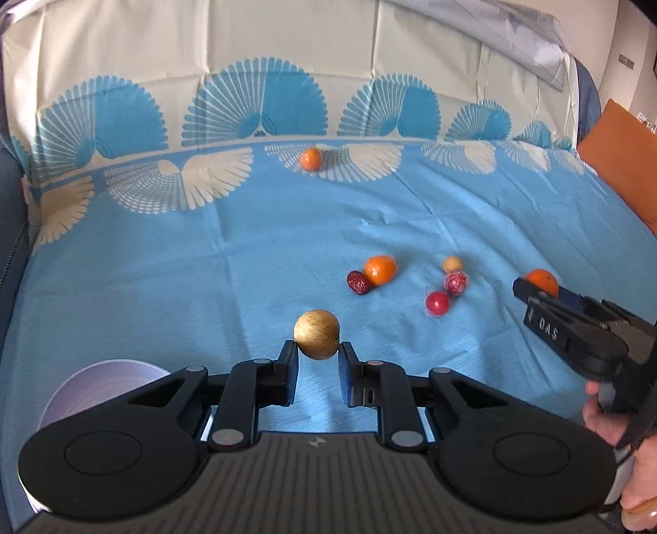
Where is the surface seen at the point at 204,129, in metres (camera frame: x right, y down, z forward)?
(-0.202, -0.255, 0.466)

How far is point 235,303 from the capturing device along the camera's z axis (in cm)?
32.5

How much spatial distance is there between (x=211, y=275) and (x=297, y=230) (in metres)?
0.13

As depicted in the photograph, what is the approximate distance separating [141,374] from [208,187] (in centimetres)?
31.2

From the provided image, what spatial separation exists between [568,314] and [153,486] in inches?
9.77

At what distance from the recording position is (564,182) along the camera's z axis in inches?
25.66

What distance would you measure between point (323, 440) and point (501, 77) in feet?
3.06

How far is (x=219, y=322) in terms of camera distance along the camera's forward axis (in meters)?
0.31

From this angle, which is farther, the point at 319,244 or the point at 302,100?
the point at 302,100

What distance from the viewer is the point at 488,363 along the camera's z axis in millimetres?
294

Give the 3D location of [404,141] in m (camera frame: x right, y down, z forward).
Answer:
(0.189, -0.299, 0.621)

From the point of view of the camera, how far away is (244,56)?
1.352ft

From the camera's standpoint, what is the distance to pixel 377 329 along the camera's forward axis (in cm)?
31.9

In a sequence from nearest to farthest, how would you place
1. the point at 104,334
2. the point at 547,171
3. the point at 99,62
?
the point at 104,334 → the point at 99,62 → the point at 547,171

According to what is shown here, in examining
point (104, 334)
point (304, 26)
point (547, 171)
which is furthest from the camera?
point (547, 171)

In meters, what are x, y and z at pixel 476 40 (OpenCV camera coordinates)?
(0.385, -0.577, 0.512)

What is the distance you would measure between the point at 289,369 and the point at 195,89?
1.653ft

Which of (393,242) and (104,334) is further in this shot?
(393,242)

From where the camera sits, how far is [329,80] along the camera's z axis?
19.48 inches

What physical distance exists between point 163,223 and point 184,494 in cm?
41.9

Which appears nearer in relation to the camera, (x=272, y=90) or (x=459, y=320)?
(x=459, y=320)

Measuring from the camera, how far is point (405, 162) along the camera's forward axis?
0.56 meters

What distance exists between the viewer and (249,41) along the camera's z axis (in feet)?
1.30
